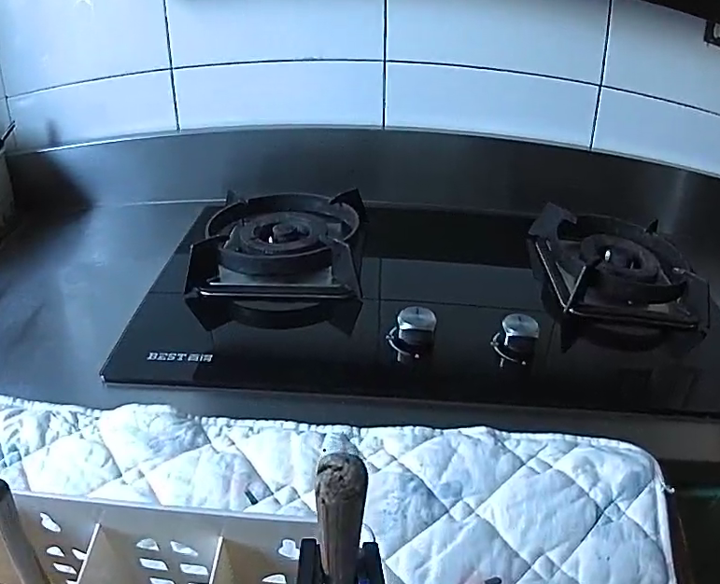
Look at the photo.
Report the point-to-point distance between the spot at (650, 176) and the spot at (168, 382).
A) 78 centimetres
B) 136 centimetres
A
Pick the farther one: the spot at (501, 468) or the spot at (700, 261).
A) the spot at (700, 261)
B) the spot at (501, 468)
A
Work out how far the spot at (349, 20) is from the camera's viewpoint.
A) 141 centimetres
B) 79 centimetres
B
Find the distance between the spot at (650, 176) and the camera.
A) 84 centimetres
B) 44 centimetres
A
